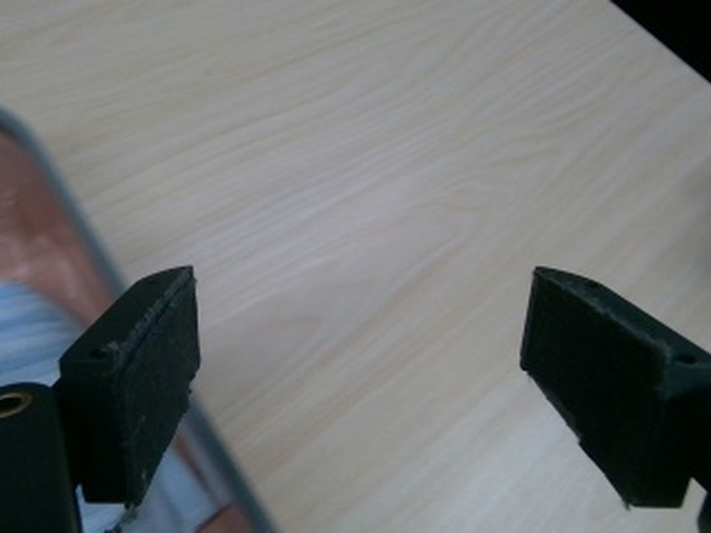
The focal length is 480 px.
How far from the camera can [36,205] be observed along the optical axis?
0.718ft

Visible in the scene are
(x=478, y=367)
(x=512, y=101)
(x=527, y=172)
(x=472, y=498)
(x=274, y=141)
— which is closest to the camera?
(x=472, y=498)

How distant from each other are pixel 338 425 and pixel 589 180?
0.271 m

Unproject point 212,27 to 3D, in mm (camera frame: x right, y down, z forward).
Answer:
(-107, -178, 350)

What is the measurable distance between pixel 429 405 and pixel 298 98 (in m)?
0.223

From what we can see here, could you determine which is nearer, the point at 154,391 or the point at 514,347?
the point at 154,391

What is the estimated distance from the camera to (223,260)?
0.268 m

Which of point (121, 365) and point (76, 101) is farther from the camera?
point (76, 101)

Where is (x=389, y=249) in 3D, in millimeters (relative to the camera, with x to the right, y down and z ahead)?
(21, -10, 301)

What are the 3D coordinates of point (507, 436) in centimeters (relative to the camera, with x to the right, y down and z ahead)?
(8.1, 9.2, 26.6)

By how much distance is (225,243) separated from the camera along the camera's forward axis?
274 millimetres

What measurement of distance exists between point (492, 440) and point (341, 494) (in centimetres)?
8.7

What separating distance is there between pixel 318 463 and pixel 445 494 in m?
0.066

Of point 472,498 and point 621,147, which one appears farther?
point 621,147

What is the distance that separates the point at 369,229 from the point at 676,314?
0.708 ft

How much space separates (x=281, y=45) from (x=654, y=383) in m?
0.357

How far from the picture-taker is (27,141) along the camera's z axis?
17.6 centimetres

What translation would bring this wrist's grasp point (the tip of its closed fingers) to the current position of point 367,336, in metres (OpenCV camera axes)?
(0.005, 0.031, 0.157)

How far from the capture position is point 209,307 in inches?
10.03

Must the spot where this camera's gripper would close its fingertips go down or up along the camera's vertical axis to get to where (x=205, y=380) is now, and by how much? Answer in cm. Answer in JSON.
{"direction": "down", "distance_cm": 5.0}

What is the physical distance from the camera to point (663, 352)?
69 millimetres

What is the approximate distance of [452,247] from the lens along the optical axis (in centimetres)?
31.4

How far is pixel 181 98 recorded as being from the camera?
0.313 meters

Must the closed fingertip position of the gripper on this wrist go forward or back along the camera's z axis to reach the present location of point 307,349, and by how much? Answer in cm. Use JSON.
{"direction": "forward", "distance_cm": 14.4}

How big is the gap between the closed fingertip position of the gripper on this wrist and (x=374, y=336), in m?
0.161

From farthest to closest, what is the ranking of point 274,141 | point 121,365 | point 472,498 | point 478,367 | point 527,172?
point 527,172 > point 274,141 > point 478,367 > point 472,498 > point 121,365

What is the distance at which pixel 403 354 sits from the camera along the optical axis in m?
0.272
